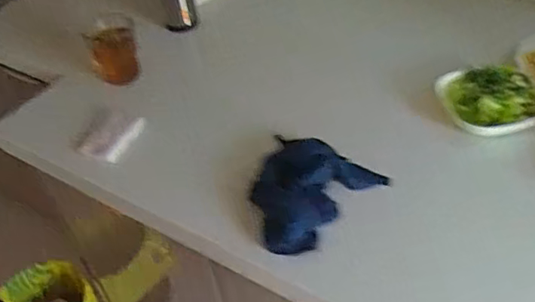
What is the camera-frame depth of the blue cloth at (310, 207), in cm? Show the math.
Edge pixels: (276, 135), (371, 187)
Actual size across the line of sight ≈ 14.6 cm
Size in pixels = √((371 − 276)² + (187 − 135)²) = 108 px
Focal length ≈ 560 px
Distance = focal length × actual size / size in pixels = 560 × 14.6 / 108 = 75.7 cm
